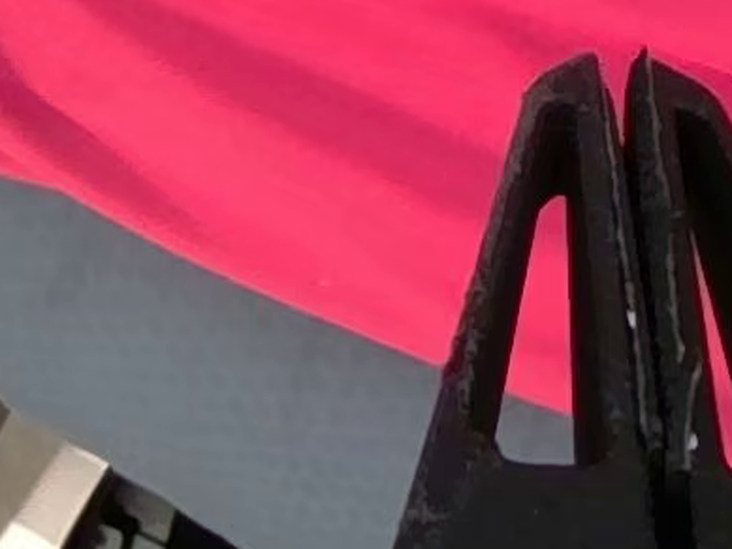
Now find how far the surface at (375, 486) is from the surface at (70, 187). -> 10.2 cm
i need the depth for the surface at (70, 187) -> 29.2 cm
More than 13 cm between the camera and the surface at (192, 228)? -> Yes
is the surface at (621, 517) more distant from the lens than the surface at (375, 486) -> No
